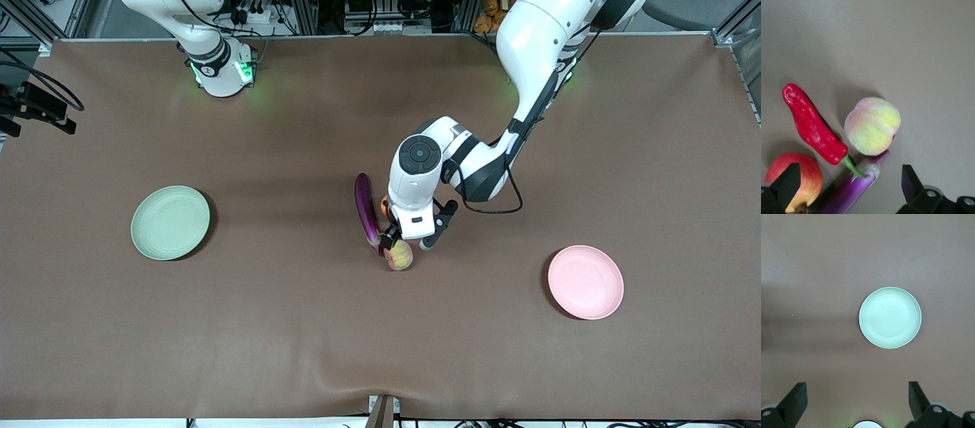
The red chili pepper near (813, 127): more than 60 centimeters from the lens or not?

No.

Say how much deeper the spot at (784, 116) sits than the yellowish-pink peach near (872, 126).

by 5.6 centimeters

What distance is the red pomegranate-like fruit near (811, 178) from the camera at?

22.6 centimeters from the camera.

For this image, determine the depth of the purple eggplant near (852, 191).

I'd estimate 26.0 centimeters.

If I'm looking through this camera, how far away is the spot at (891, 136)?

21.7 centimeters or so.

Let me know the depth of the spot at (804, 136).

About 24.4 centimeters.

how far is the spot at (767, 163) from the red pomegranate-like fruit near (811, 178) in real life

I'd say 10.2 centimeters.

